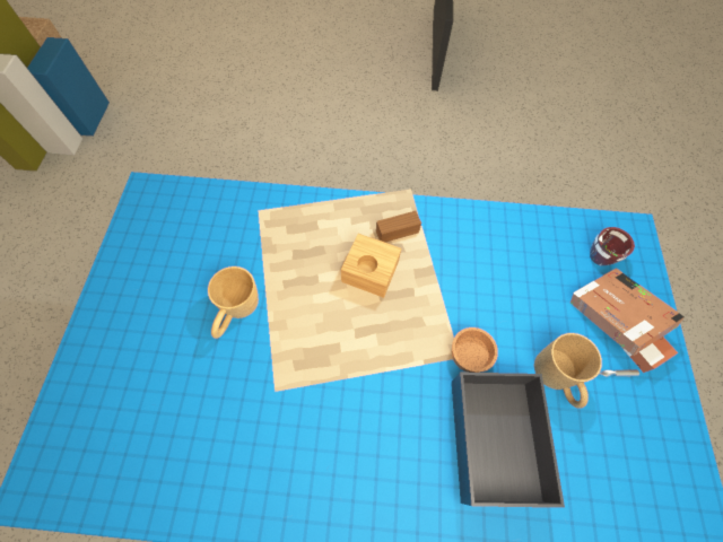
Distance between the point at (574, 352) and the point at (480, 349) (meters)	0.14
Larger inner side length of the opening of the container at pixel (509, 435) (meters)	0.16
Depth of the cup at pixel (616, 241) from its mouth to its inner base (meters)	0.05
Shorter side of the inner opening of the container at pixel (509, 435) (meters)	0.11
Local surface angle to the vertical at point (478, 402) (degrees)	90
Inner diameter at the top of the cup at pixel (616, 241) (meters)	0.05
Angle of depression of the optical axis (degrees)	64
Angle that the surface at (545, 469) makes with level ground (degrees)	90
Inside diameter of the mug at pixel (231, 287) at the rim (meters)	0.07
